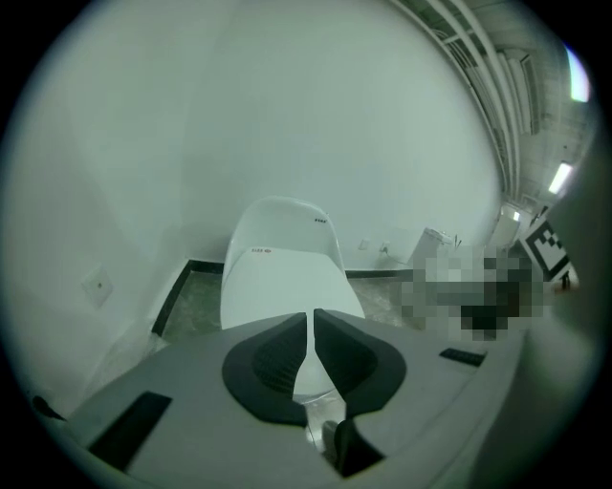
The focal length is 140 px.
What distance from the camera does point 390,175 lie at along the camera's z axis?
836 millimetres

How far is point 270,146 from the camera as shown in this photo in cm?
61.4

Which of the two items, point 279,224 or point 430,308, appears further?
point 430,308

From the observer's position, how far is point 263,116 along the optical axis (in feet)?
1.753

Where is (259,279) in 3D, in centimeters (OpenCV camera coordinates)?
(-11.9, 9.3, 34.3)

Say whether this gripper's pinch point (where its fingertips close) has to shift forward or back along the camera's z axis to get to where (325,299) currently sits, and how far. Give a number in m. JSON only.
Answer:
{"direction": "forward", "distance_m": 0.245}

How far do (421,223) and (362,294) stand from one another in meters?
0.864

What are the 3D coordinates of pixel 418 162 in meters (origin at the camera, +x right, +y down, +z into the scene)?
(0.835, -0.600, 0.837)

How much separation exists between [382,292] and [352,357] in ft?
4.109

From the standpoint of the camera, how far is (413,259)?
0.891 m

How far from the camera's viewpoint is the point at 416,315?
871 millimetres

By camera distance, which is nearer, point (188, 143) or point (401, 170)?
point (188, 143)

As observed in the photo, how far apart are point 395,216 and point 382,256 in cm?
36.6

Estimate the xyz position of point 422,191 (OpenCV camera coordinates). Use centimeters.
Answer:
(95.0, -42.2, 96.5)

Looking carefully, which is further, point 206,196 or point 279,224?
point 206,196

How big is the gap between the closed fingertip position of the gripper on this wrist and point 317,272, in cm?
32.7

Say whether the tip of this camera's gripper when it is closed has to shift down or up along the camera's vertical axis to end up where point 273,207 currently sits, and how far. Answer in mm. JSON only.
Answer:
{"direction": "up", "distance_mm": 172}

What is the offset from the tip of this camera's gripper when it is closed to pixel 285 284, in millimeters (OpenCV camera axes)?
(-63, 54, 246)

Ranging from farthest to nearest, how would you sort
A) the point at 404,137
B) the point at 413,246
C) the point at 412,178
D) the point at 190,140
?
1. the point at 413,246
2. the point at 412,178
3. the point at 404,137
4. the point at 190,140

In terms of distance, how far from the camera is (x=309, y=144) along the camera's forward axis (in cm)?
65.4

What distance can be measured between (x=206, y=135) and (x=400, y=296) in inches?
65.70

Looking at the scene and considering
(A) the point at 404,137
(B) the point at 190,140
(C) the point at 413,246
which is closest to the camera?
(B) the point at 190,140

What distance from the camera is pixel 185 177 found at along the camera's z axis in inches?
21.99

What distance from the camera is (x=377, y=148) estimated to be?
2.409ft

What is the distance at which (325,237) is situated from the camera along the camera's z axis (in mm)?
555

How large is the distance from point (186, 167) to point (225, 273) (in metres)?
0.622

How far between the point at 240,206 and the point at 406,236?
1330 millimetres
